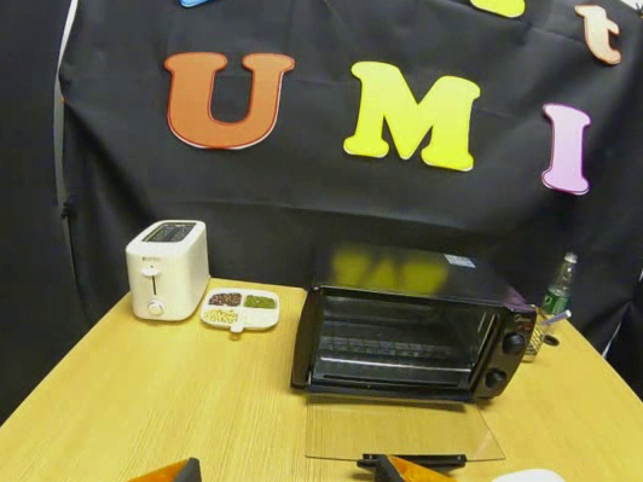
Question: Report the point-to-point distance between the boxy black electric oven at (411, 330) and the pale wood-grain table at (207, 401).
Answer: about 13 inches

Question: Seen from the camera, which is farther off, the white toaster at (166, 271) or the divided snack tray at (242, 309)?
Answer: the divided snack tray

Question: Roughly how far is the divided snack tray at (242, 309) from the white toaster at (166, 271) in the actual scene?
Answer: about 7 inches

Question: Pick the farther one: the boxy black electric oven at (411, 330) or the pale wood-grain table at (207, 401).
Answer: the boxy black electric oven

